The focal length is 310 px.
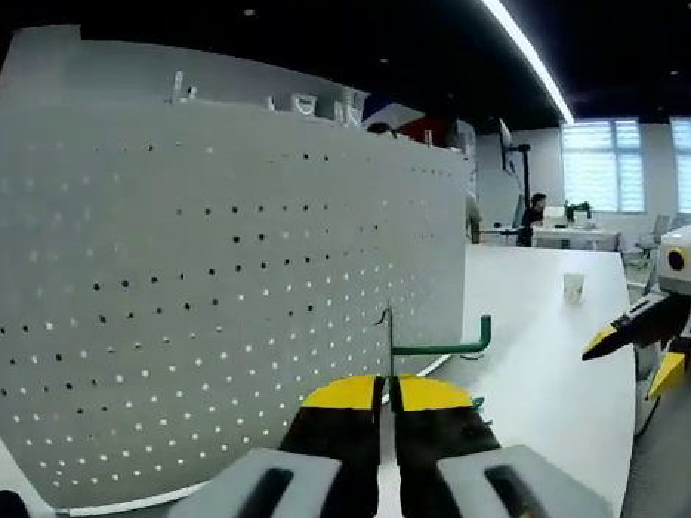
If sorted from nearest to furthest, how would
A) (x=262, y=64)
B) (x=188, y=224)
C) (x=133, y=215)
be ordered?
(x=133, y=215), (x=188, y=224), (x=262, y=64)

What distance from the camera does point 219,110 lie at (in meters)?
0.232

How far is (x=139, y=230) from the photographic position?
20.5 cm

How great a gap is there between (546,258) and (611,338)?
139.2cm

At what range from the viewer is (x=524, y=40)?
2024 millimetres

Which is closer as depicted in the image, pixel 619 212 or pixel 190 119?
pixel 190 119

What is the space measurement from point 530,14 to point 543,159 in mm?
3516

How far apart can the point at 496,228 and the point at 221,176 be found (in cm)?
217.7

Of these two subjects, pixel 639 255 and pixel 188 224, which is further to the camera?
pixel 639 255

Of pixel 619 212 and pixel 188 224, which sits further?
pixel 619 212

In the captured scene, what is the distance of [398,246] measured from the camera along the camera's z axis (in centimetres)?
41.3

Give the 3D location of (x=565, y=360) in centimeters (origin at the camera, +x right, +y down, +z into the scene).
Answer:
(39.5, 20.0, 44.9)

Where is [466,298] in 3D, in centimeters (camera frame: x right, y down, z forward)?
(36.7, 12.6, 90.3)

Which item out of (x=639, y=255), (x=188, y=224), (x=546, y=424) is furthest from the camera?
(x=639, y=255)

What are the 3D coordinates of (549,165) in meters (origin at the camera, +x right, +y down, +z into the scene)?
(3.733, -1.674, 4.671)

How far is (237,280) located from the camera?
0.881ft

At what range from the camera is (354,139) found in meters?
0.339

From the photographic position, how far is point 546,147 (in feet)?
15.288

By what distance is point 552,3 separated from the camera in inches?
63.22

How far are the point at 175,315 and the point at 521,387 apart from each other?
476mm

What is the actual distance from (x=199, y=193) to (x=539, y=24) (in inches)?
136.34

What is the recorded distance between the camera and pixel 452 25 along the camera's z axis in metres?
2.241

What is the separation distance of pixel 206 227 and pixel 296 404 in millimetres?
213
